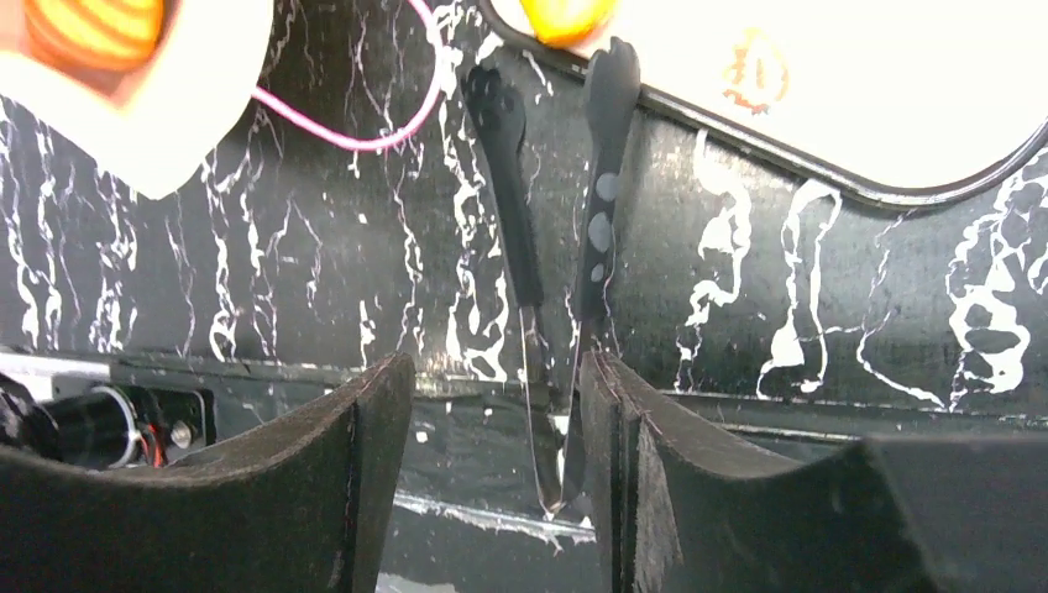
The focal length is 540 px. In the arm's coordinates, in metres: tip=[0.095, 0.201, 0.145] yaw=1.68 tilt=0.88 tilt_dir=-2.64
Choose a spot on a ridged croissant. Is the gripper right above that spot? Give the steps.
Ridged croissant: at (89, 33)
Where the gripper would land: (616, 314)
Offset right in the picture ≈ -0.358 m
Offset up in the picture ≈ 0.183 m
Picture right, in the arm's axes = (cos(yaw), sin(yaw)) = (cos(1.68), sin(1.68)) = (-0.109, 0.994)
Picture up, in the arm's axes = (-sin(yaw), cos(yaw)) = (-0.994, -0.109)
Move = offset right × picture right + offset up × picture up = -0.358 × (-0.109, 0.994) + 0.183 × (-0.994, -0.109) = (-0.143, -0.376) m
Goal = tip + move = (0.095, 0.201) + (-0.143, -0.376) = (-0.048, -0.175) m
Distance to move = √((-0.143)² + (-0.376)²) = 0.402 m
Lined up (within 0.02 m)? 0.402 ≥ 0.02, so no
